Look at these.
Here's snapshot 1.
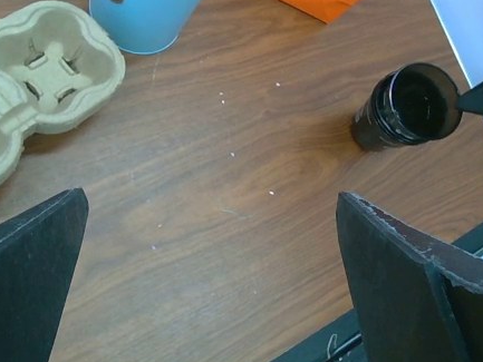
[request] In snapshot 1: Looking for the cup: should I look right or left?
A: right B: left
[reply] B
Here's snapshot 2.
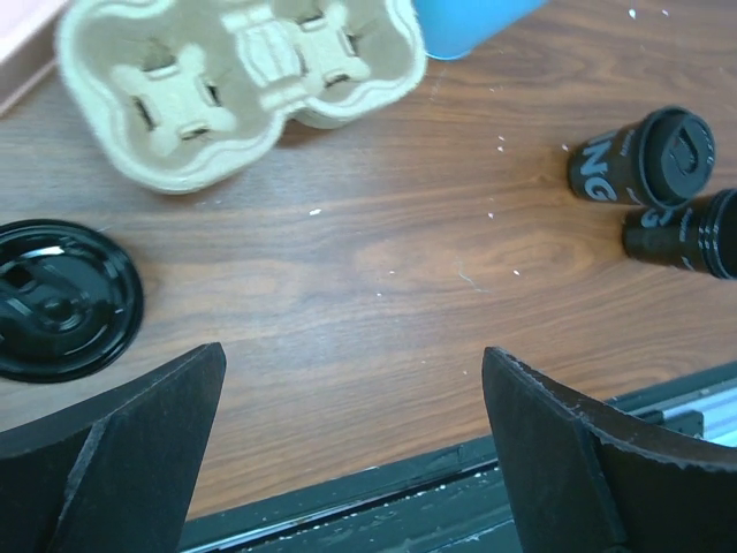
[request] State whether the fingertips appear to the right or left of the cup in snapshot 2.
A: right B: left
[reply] B
